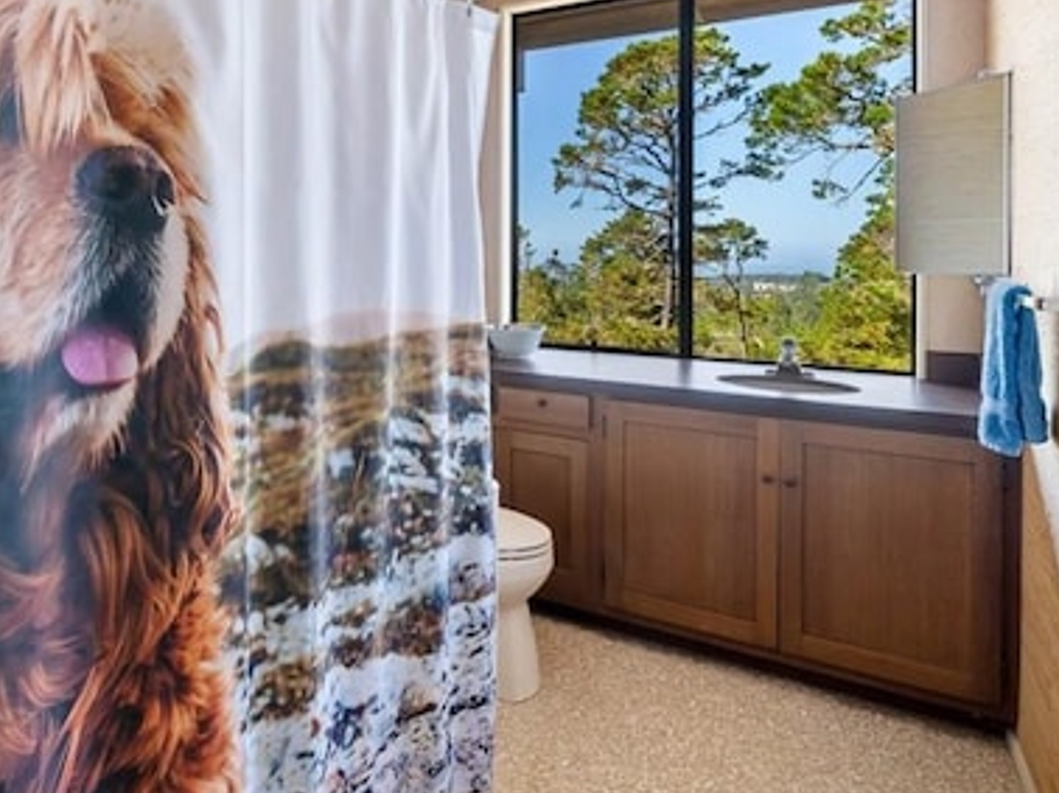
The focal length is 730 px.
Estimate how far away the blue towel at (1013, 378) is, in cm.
150.1
